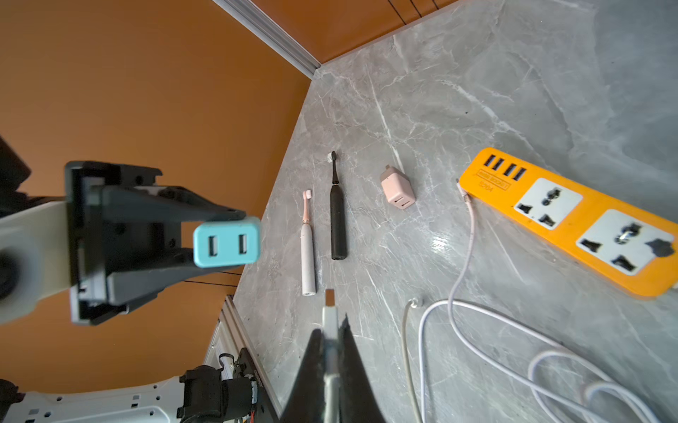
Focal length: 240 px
Would the camera flash's light be weaker by the time it reached the beige adapter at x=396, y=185 than at the orange power strip? Return JSON.
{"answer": "yes"}
Were the beige adapter swapped with the orange power strip, would the beige adapter move toward the left side of the frame? Return JSON.
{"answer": "no"}
If I exchange the positions of the orange power strip and the beige adapter, which way does the orange power strip travel in this photo, left or right? Return JSON.
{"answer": "left"}
